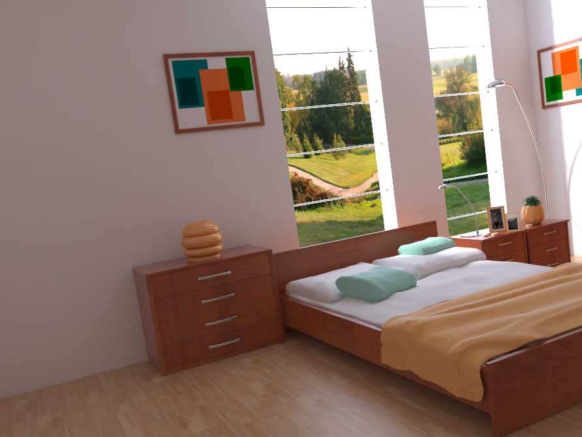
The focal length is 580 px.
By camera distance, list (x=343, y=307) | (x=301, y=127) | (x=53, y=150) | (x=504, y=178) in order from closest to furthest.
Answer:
1. (x=343, y=307)
2. (x=53, y=150)
3. (x=504, y=178)
4. (x=301, y=127)

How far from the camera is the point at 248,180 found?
4070 millimetres

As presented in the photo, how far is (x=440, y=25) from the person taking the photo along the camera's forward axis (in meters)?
6.81

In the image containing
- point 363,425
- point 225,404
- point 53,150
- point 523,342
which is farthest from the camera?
point 53,150

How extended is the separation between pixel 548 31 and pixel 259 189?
297 cm

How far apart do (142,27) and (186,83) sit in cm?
43

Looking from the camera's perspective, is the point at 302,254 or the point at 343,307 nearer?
the point at 343,307

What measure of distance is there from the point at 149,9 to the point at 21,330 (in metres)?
2.15

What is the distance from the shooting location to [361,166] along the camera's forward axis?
677 centimetres

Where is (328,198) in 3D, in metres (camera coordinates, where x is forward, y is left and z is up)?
(6.68, -0.43, 0.23)

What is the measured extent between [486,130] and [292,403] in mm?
3368

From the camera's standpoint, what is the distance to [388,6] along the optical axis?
14.9 ft

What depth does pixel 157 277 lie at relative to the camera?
3.40m

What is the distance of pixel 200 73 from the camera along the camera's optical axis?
12.8 feet

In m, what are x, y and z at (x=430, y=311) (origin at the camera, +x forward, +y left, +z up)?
(2.80, -0.68, -0.45)

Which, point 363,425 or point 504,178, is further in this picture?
point 504,178

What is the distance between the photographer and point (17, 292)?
11.3 ft

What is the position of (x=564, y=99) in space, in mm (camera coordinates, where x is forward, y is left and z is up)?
(4951, -2356, 1026)

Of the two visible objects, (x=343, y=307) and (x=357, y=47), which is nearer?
(x=343, y=307)

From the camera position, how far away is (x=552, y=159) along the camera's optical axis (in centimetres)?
516

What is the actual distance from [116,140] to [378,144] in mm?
2048

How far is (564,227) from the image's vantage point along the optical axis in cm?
446

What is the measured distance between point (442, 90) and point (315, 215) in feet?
7.04
